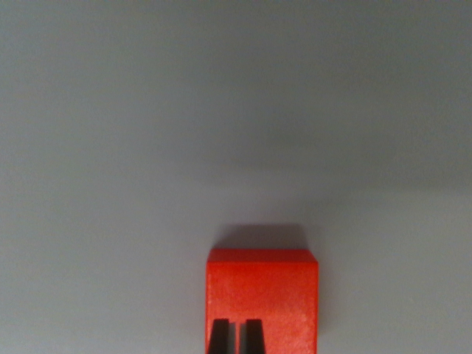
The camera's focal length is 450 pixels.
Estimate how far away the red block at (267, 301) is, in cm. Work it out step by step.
Actual size: about 4.3 cm
Edge pixels: (206, 301), (317, 301)
Size in pixels = 317 - 206 = 111 px
Distance = focal length * actual size / size in pixels = 450 * 4.3 / 111 = 17.4 cm
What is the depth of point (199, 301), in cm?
19.6
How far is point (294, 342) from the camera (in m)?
0.176
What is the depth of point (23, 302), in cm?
19.5
